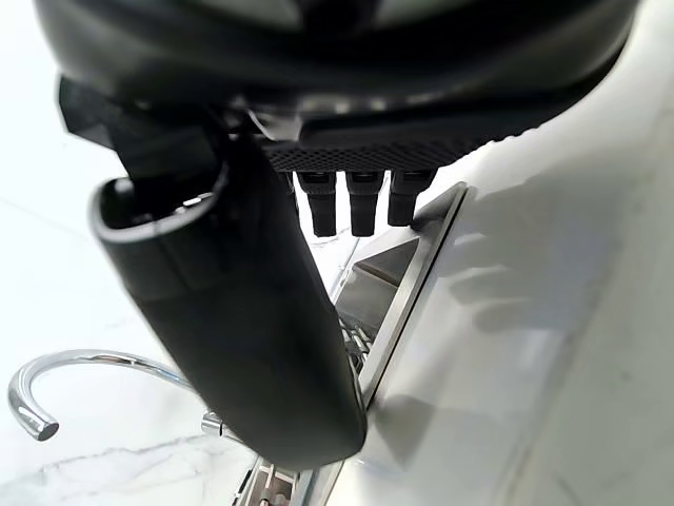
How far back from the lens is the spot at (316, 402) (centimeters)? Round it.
about 8 cm
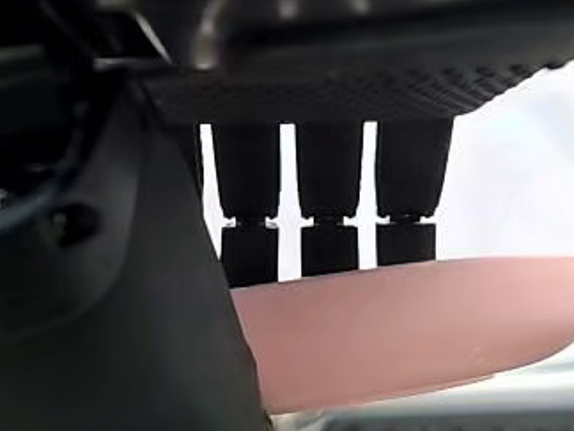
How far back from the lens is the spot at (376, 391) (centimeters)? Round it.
about 11 cm
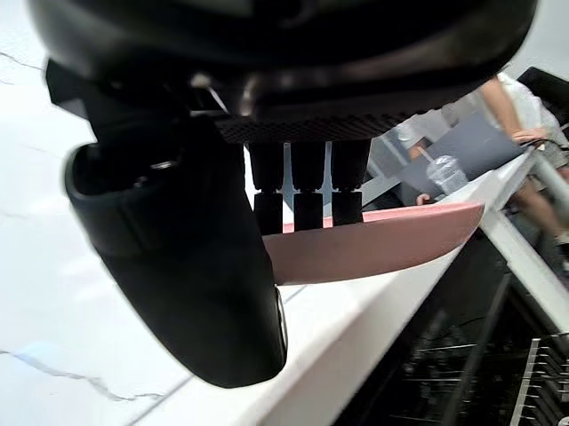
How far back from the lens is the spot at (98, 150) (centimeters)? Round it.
about 5 cm
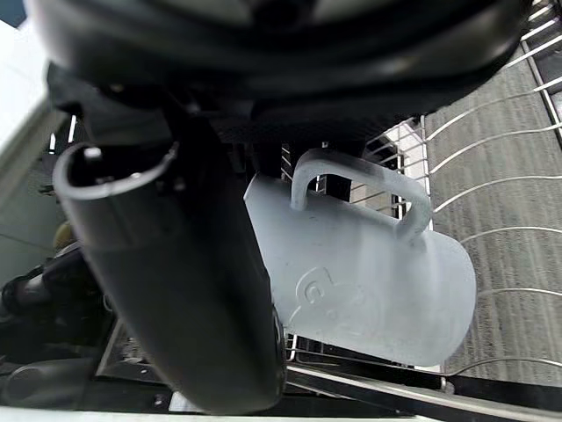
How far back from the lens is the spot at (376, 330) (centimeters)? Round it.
about 11 cm
